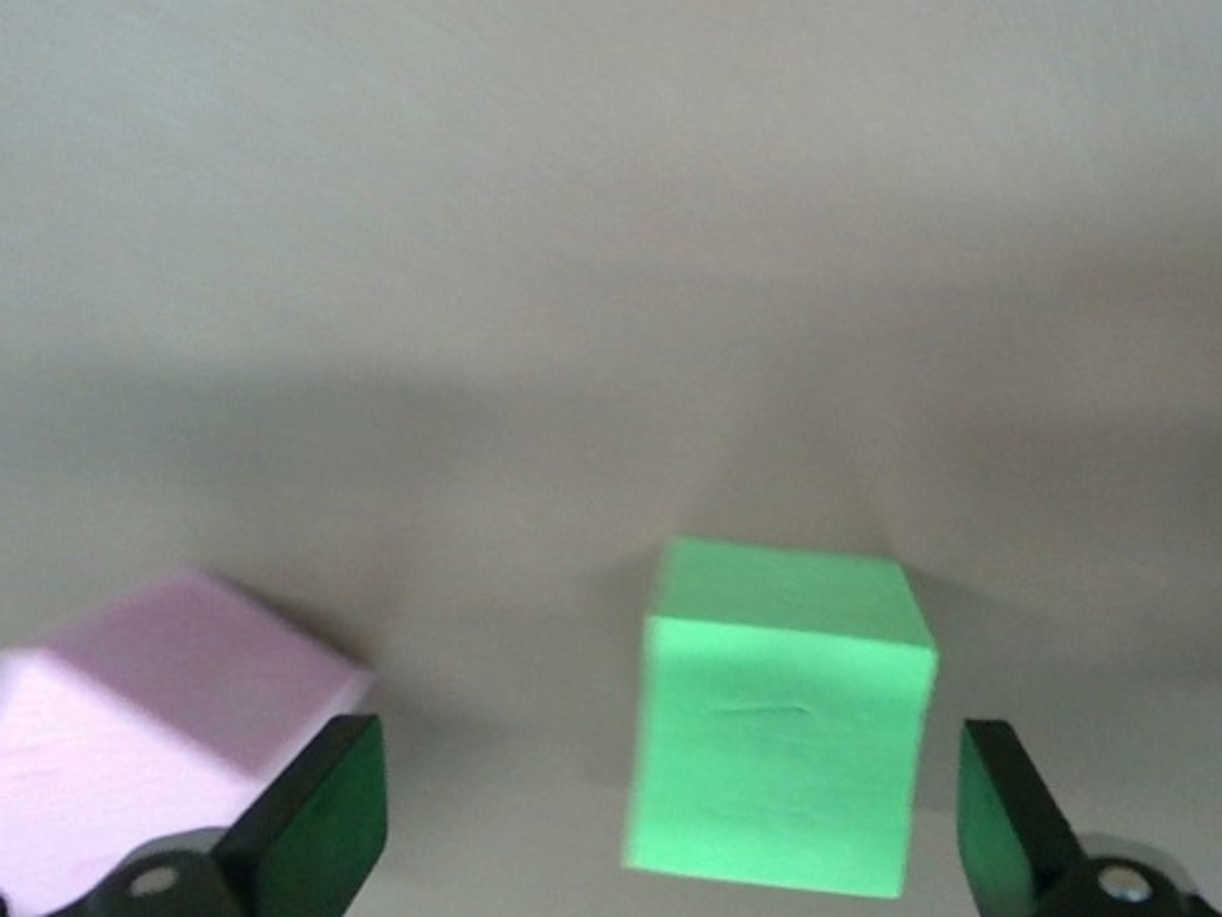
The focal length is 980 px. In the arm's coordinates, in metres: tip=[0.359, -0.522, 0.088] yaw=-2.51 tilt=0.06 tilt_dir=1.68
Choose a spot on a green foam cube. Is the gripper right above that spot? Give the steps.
Green foam cube: pixel (786, 716)
Where the gripper would land: (690, 665)
Error right in the picture ≈ 0.020 m
Error up in the picture ≈ -0.011 m
Picture right, in the arm's axes = (cos(yaw), sin(yaw)) = (cos(-2.51), sin(-2.51)) = (-0.807, -0.590)
Picture up, in the arm's axes = (-sin(yaw), cos(yaw)) = (0.590, -0.807)
Move = error right × picture right + error up × picture up = 0.020 × (-0.807, -0.590) + (-0.011) × (0.590, -0.807) = (-0.023, -0.003) m
Goal = tip + move = (0.359, -0.522) + (-0.023, -0.003) = (0.336, -0.525) m
Length of the move = √((-0.023)² + (-0.003)²) = 0.023 m
Lined up (within 0.02 m)? 0.023 ≥ 0.02, so no
